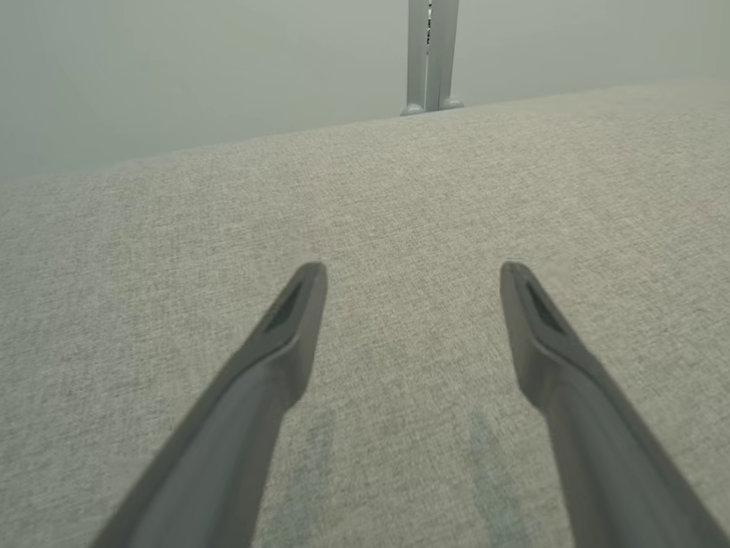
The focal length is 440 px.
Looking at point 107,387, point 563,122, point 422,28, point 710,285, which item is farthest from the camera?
point 422,28

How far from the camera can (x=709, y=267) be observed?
0.180 metres

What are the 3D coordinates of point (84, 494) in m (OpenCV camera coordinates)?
(-0.077, 0.061, 0.125)

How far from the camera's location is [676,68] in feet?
2.510

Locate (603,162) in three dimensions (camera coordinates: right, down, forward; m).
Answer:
(0.145, -0.068, 0.252)

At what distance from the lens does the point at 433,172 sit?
24.9 centimetres

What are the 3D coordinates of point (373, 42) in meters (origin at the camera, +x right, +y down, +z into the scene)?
(0.011, -0.319, 0.581)

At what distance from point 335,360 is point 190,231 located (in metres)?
0.107

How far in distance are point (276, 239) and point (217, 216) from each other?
38mm

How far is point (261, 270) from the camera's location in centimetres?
18.8

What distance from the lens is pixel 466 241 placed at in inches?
7.79

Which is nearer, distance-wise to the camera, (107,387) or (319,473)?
(319,473)

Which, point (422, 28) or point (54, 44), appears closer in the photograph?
point (54, 44)

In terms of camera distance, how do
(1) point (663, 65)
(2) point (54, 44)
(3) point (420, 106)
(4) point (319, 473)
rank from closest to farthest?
(4) point (319, 473)
(2) point (54, 44)
(3) point (420, 106)
(1) point (663, 65)

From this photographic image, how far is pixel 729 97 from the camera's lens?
1.167 feet

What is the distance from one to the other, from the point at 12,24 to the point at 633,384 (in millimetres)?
629

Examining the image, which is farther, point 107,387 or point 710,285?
point 710,285

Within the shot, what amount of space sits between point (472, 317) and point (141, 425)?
0.380ft

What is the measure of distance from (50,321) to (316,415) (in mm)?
113

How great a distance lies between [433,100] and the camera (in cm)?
67.1

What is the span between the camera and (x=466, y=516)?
116 mm

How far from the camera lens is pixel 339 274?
7.27 inches
